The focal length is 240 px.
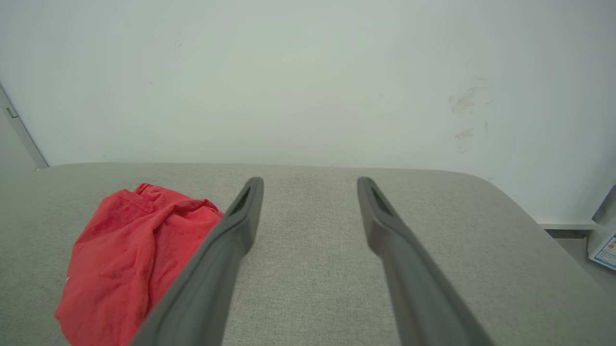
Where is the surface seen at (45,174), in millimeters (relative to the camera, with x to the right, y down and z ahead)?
(-620, 11, 525)

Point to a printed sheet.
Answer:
[607, 245]

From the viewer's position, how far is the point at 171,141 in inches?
28.18

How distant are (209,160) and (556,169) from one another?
104.3cm

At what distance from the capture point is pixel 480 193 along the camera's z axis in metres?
0.424

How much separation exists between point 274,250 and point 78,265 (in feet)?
0.654

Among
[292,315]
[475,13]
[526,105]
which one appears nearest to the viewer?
[292,315]

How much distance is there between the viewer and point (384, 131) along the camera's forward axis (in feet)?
2.118

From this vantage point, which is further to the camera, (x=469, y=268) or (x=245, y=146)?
(x=245, y=146)

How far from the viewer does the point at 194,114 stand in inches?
26.30

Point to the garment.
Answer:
(124, 245)

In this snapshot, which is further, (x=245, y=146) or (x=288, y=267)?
(x=245, y=146)

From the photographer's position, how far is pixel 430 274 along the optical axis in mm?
63

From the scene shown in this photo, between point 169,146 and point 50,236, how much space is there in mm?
439

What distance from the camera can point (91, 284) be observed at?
7.47 inches

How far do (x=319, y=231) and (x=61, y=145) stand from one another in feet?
3.215

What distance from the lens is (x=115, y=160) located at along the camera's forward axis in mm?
772

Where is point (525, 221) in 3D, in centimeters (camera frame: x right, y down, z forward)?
(35.3, 8.3, 36.3)

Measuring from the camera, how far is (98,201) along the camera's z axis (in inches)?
15.69
